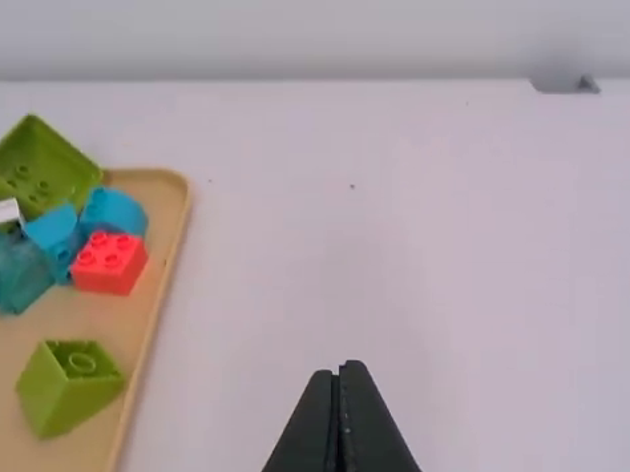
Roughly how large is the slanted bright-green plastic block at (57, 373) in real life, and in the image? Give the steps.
Actual size ≈ 4.2 cm
Edge pixels: (39, 344), (87, 418)
Size in pixels = √((87 − 39)² + (418 − 344)²) = 88 px
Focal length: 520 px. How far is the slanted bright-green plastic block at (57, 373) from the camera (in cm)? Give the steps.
Distance from the camera = focal length × actual size ÷ size in pixels = 520 × 4.2 ÷ 88 = 24.8 cm
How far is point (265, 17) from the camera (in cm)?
51.8
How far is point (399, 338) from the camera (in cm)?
29.1
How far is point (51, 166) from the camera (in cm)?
34.8
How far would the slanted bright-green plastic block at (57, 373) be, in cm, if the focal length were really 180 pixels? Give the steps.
Distance from the camera = focal length × actual size ÷ size in pixels = 180 × 4.2 ÷ 88 = 8.6 cm
